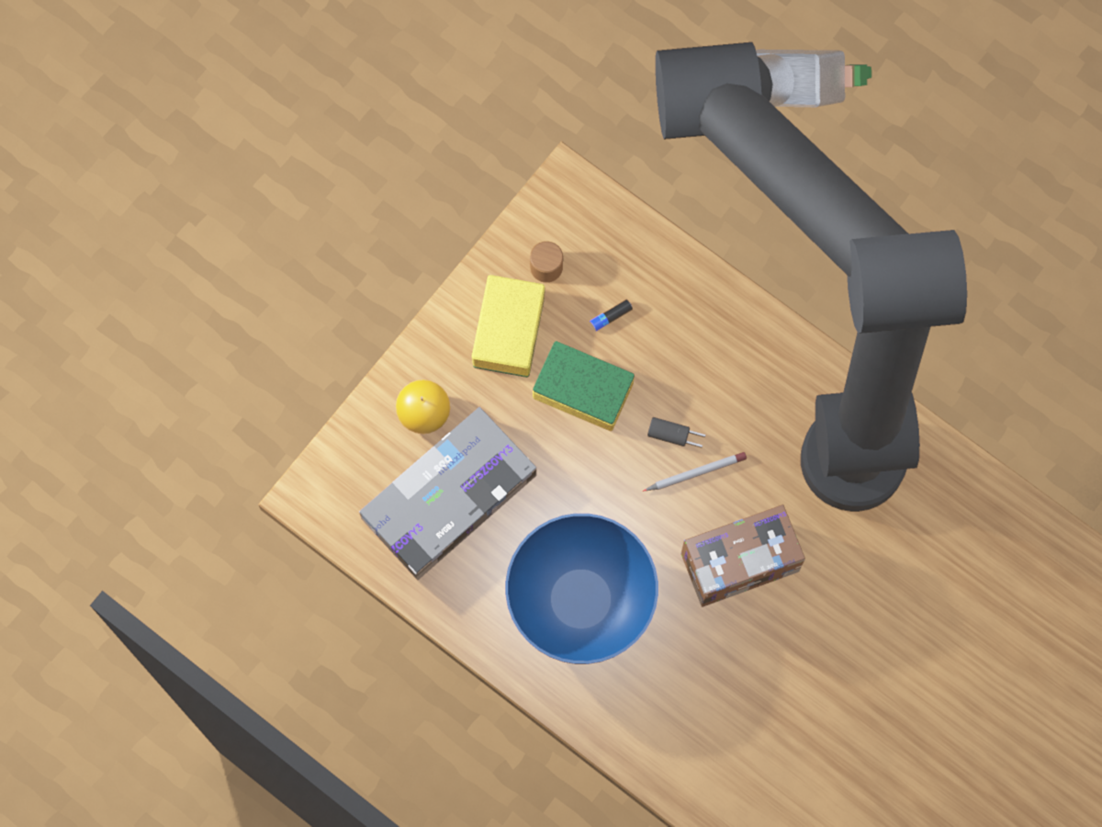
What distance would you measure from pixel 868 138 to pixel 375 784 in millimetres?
1223

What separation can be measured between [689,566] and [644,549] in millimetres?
63

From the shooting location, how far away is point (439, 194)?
149.20 inches

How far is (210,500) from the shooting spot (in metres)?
3.660

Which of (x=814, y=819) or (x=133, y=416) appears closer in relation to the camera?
(x=814, y=819)

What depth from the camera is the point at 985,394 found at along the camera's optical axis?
146.03 inches

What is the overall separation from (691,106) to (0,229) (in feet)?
5.201

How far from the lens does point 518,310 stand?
2.831m

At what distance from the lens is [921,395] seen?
3.708 meters

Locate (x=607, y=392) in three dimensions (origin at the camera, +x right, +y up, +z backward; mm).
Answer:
(63, 23, -2810)

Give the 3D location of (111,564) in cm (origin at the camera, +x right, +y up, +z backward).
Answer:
(-63.7, -21.9, -363.4)

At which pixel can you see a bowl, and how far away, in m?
(581,588), 2.783 m

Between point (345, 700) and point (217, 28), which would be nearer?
point (345, 700)

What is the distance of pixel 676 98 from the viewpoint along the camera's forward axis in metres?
2.514

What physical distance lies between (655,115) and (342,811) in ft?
5.154

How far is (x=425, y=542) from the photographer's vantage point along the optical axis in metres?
2.761

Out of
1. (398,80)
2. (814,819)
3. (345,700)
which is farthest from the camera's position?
(398,80)

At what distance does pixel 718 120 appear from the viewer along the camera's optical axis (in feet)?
8.211

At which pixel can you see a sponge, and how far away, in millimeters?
(508,326), 2826 millimeters
